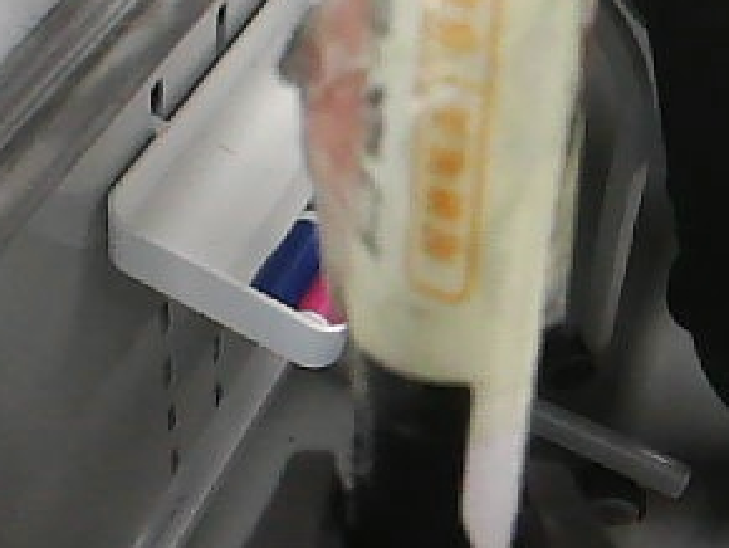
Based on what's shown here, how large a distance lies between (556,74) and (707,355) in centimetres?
81.9

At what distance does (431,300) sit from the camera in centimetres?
7.8

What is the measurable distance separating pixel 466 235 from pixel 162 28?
0.167 meters

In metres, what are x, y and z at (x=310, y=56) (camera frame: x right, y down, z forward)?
(-0.004, -0.014, 0.080)

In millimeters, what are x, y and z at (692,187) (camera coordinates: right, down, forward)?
(217, -57, 809)

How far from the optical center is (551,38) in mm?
69

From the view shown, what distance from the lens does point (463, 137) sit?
0.232ft

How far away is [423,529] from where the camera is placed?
3.60 inches

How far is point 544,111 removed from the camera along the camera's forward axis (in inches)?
2.82

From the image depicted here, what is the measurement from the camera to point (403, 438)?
8.6cm

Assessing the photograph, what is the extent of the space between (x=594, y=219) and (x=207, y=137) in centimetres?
68.5

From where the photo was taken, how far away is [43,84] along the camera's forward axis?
216 millimetres

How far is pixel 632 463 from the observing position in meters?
1.061

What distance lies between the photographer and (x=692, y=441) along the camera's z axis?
3.713 feet

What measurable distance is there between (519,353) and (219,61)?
0.360m

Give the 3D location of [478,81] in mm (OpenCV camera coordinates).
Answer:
(6, -11, 69)
